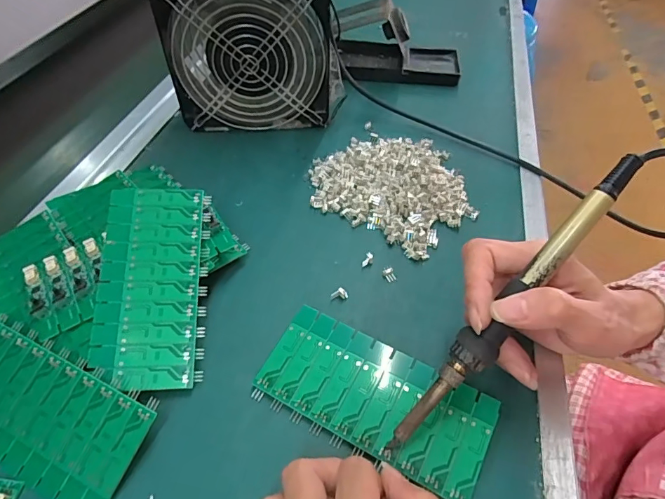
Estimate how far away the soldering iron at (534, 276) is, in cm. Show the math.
Edges: (664, 148), (386, 446)
Physical size across the line of sight ≈ 21.8 cm
Apparent size = √((664 - 386)² + (446 - 148)²) = 408 px
Focal length ≈ 430 px
Distance = focal length × physical size / apparent size = 430 × 21.8 / 408 = 23.0 cm
